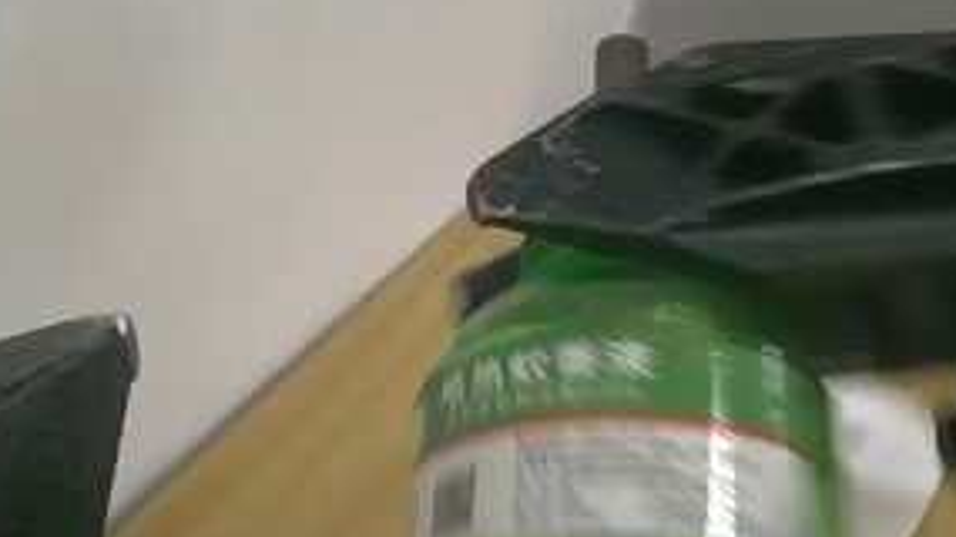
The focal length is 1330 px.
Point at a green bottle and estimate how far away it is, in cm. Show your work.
Location: (632, 508)
Endpoints: (420, 448), (838, 481)
Span in the image = √((838 - 420)² + (481 - 448)²) = 419 px
Physical span ≈ 3.8 cm
Depth = focal length × physical span / span in the image = 1330 × 3.8 / 419 = 12.1 cm
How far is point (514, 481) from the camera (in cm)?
11.4
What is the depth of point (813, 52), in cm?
13.8
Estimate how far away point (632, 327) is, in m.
0.120
